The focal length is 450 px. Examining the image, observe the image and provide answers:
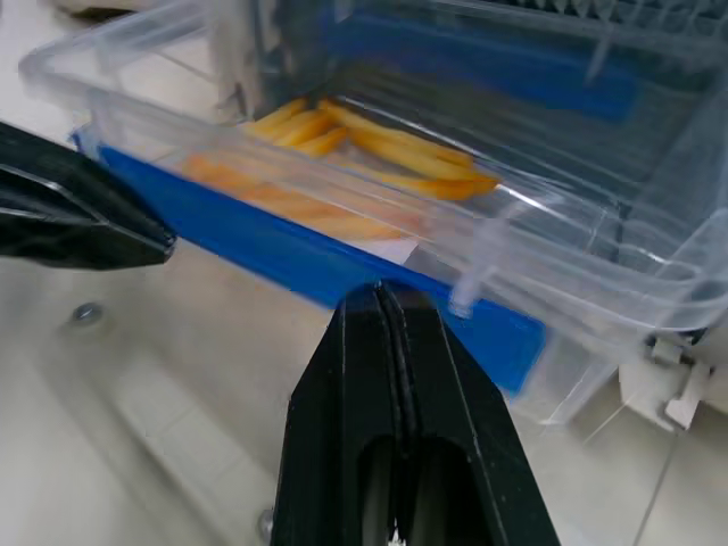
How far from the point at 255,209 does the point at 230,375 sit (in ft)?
0.258

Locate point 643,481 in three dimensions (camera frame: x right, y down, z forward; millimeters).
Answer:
(95, 70, 146)

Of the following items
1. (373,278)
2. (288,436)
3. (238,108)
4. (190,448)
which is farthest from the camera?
(238,108)

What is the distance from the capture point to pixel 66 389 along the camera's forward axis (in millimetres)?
174

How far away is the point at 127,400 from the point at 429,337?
0.475ft

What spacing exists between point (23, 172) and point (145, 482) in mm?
103

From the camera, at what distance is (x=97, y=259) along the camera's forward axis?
119 mm

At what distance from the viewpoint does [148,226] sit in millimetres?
125

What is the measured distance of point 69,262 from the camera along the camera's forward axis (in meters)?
0.118

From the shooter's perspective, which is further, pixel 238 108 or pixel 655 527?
pixel 238 108

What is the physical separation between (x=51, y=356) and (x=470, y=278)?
0.585 ft

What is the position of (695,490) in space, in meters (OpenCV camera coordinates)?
(0.111, 0.072, 0.144)

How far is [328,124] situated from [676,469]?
0.688 feet

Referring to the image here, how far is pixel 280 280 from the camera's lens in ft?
0.446

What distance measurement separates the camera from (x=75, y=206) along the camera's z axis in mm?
110

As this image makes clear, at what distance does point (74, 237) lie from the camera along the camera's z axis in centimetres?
11.1

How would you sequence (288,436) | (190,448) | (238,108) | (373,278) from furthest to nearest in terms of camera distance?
(238,108), (190,448), (373,278), (288,436)

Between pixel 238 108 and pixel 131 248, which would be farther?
pixel 238 108

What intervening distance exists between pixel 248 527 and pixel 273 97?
20.3 cm

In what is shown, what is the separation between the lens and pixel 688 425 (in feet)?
0.502

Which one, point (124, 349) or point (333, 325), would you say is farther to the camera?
point (124, 349)

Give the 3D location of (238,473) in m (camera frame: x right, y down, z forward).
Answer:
(-0.039, 0.067, 0.147)

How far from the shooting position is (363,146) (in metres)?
0.228
